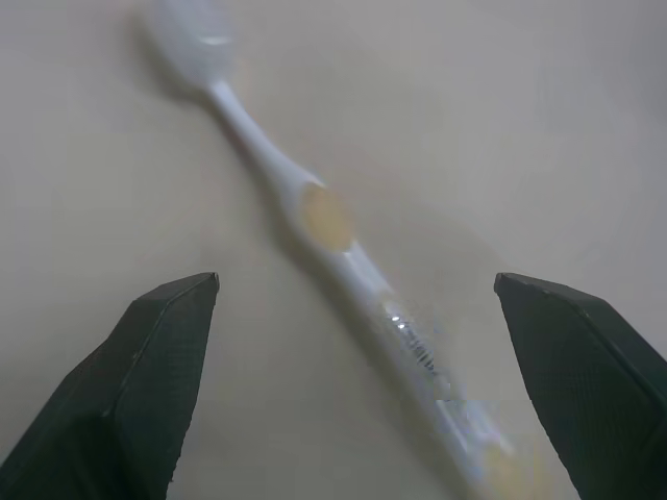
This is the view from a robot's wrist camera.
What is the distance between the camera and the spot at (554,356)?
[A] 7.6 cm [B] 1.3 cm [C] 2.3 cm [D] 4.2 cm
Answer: [A]
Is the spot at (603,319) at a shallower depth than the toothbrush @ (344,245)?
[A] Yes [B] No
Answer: [A]
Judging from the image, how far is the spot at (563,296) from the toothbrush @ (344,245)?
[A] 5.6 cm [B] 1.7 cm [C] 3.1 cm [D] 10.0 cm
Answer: [A]
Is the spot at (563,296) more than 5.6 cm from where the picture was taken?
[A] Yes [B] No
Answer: [A]
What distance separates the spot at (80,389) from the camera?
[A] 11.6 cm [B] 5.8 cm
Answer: [B]
